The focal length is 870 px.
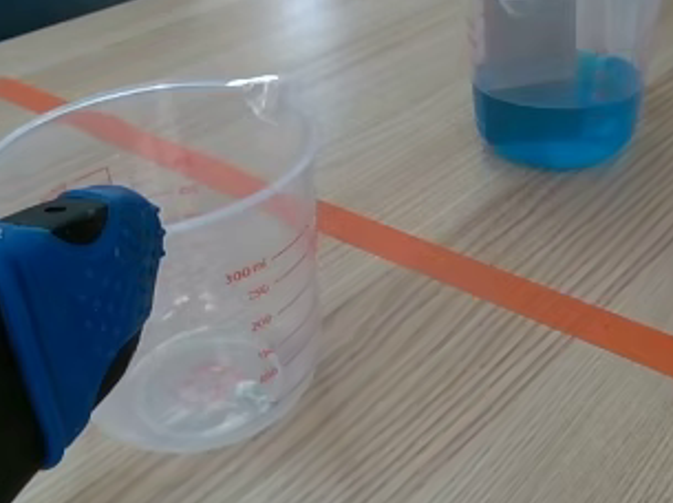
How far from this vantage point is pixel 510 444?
0.25 m

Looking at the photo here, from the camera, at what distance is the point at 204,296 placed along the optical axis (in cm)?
22.2

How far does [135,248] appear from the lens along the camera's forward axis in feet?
0.36

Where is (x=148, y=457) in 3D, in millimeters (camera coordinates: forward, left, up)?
(264, 55, -61)

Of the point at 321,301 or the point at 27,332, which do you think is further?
the point at 321,301

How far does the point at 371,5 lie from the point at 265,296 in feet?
1.45

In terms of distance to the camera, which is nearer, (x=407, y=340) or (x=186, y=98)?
(x=186, y=98)

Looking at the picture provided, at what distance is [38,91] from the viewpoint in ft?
1.74

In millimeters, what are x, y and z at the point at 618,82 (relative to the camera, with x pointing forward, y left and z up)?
(365, -122, 73)

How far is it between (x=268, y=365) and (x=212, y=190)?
2.26 inches

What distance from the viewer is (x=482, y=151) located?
1.366ft

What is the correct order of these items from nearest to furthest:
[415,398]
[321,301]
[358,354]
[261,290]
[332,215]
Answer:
[261,290], [415,398], [358,354], [321,301], [332,215]

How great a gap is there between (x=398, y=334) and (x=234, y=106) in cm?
9.6

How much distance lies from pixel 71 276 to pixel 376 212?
281 millimetres

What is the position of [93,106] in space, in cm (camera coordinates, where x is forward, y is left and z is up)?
(27.1, 7.3, 4.4)

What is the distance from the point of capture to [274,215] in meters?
0.22

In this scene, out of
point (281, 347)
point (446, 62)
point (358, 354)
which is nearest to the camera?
point (281, 347)

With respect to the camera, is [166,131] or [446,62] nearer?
[166,131]

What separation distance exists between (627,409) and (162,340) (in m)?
0.14

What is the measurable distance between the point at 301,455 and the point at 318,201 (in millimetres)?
154

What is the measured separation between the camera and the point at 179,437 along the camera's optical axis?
0.26m

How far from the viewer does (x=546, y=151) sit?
1.242ft

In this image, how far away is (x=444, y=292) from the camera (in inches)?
12.59
